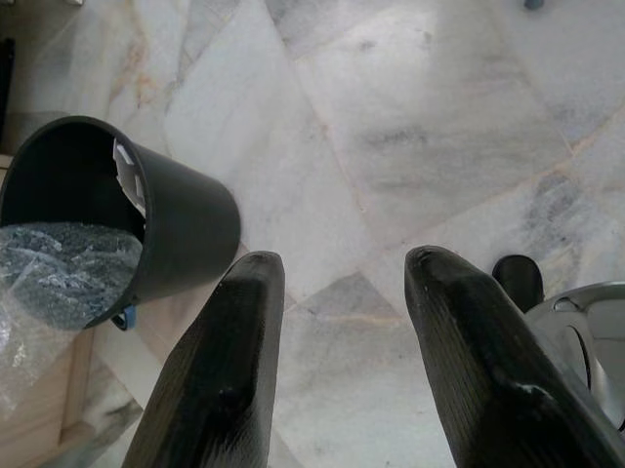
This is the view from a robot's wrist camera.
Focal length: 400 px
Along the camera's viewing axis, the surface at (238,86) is 30.1 inches out.
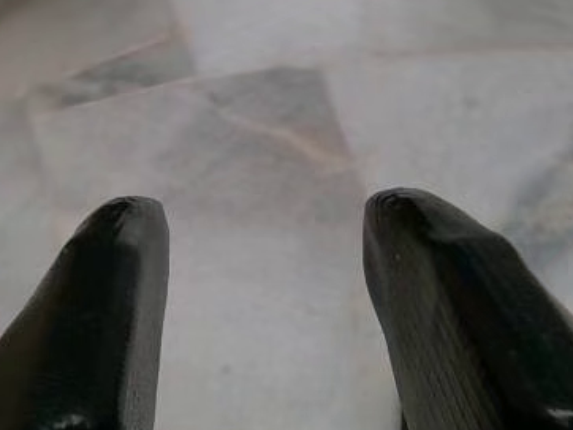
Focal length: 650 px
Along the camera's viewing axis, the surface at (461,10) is 26.2 inches out.
